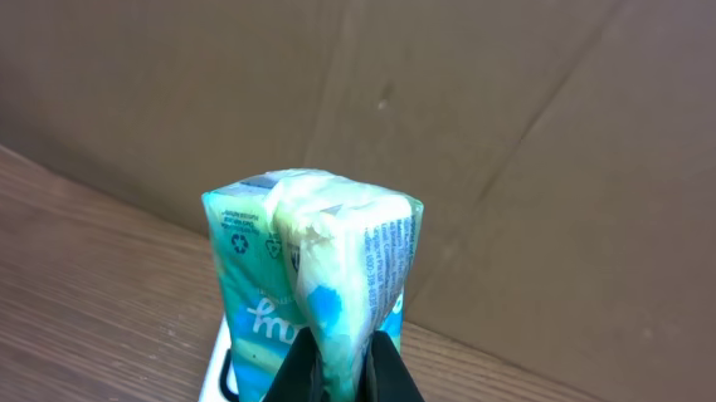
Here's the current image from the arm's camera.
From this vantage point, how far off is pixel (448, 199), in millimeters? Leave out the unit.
332
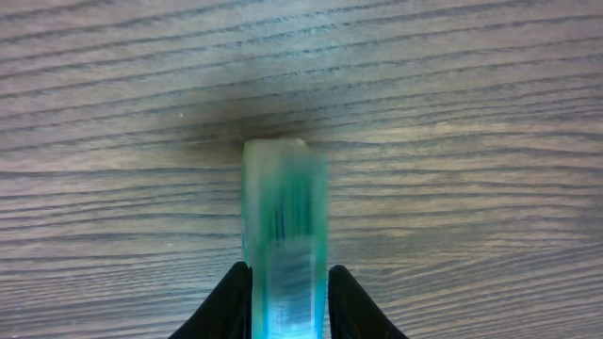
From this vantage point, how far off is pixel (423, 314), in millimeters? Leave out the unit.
165
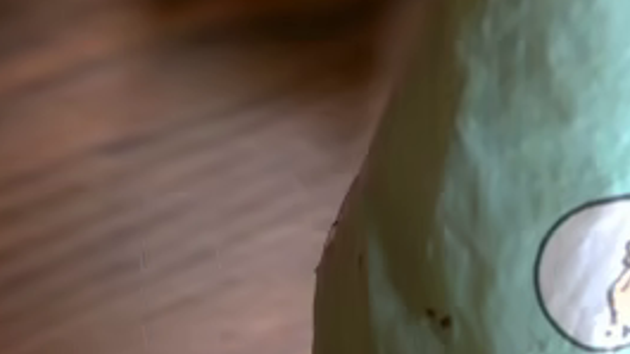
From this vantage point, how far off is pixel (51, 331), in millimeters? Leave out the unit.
144
